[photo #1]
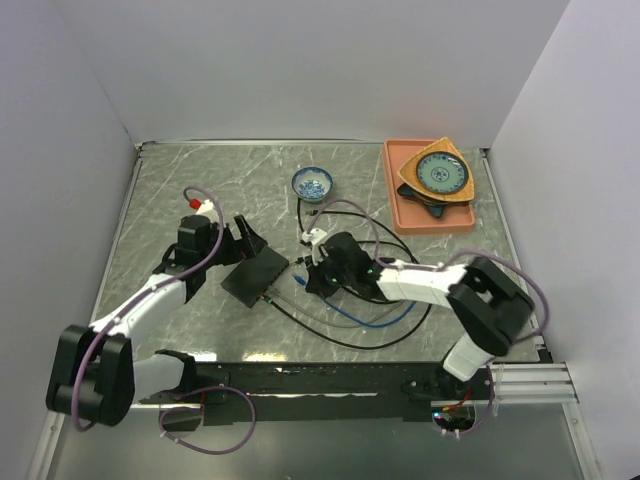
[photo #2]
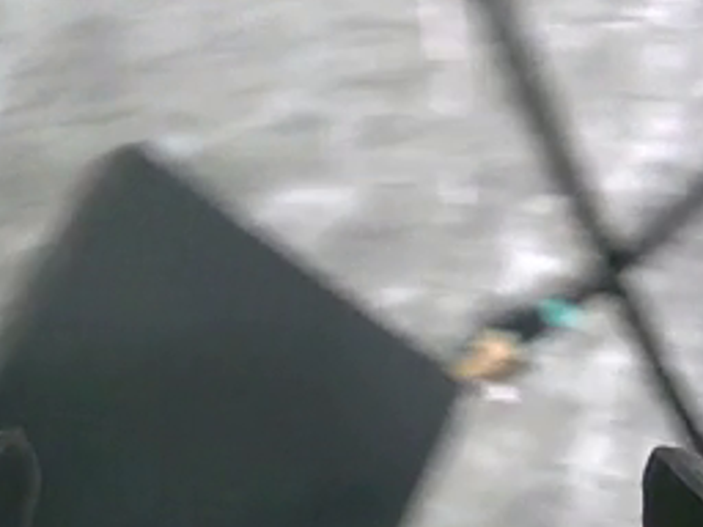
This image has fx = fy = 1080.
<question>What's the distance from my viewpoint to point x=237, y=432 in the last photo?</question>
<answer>approximately 223 mm</answer>
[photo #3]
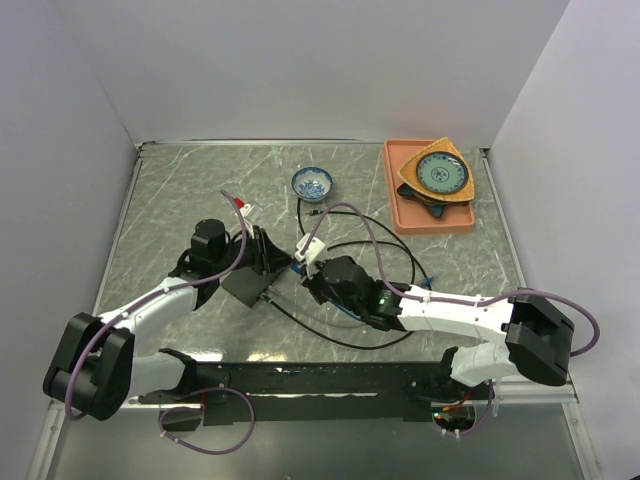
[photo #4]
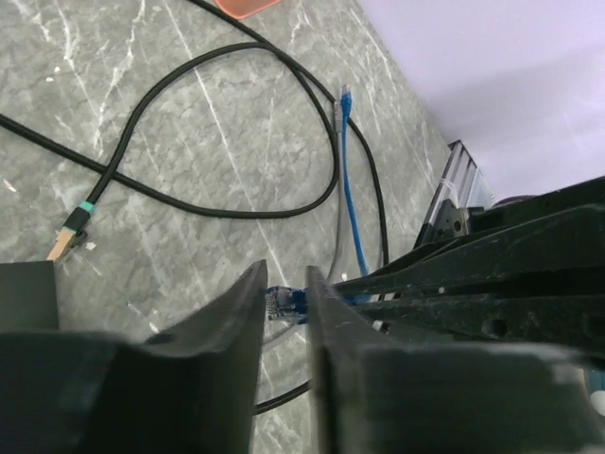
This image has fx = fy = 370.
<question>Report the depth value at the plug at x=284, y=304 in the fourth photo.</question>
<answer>approximately 149 mm</answer>
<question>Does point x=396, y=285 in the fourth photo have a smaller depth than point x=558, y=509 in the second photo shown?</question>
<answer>yep</answer>
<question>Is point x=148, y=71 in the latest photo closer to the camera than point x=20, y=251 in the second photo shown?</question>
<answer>nope</answer>
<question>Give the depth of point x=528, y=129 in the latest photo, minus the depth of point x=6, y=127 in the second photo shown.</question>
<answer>433 mm</answer>
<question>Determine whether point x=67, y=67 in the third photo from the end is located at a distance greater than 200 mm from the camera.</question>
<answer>yep</answer>
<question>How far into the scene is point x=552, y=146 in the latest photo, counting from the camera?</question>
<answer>approximately 664 mm</answer>
